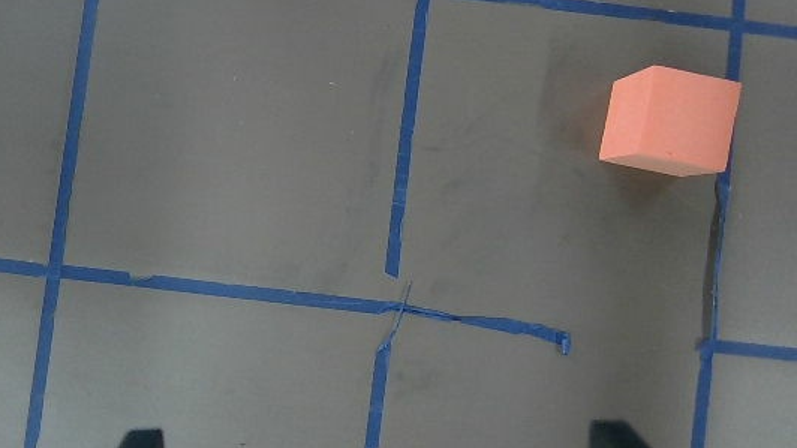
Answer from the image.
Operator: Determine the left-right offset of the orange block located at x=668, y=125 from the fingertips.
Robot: 212 millimeters to the right, approximately.
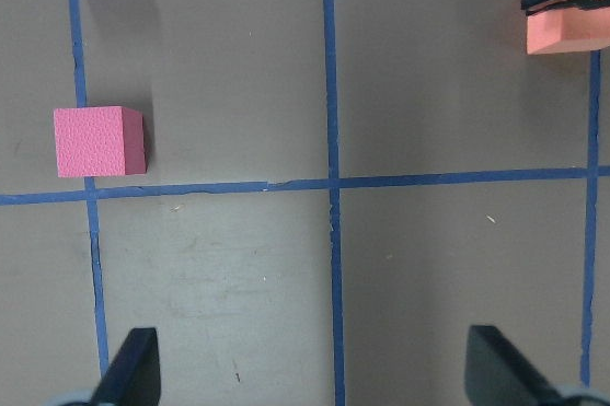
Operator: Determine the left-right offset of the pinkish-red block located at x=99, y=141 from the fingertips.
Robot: 171 millimeters to the left, approximately.
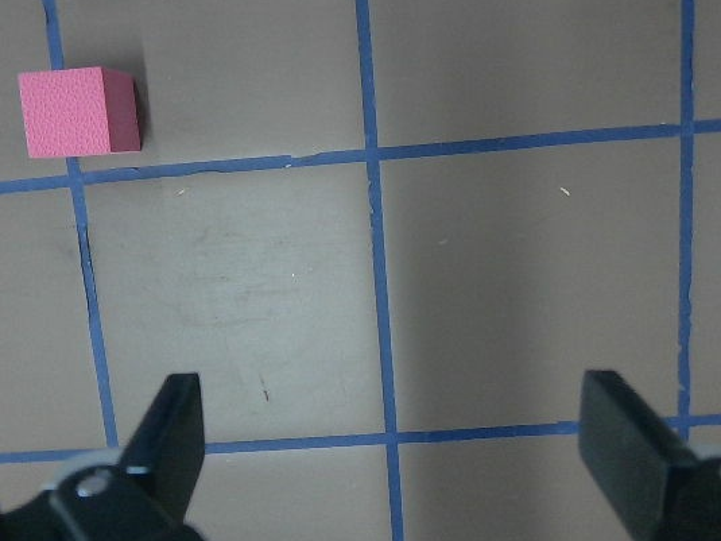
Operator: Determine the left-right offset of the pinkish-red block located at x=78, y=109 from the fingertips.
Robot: 206 millimeters to the left, approximately.
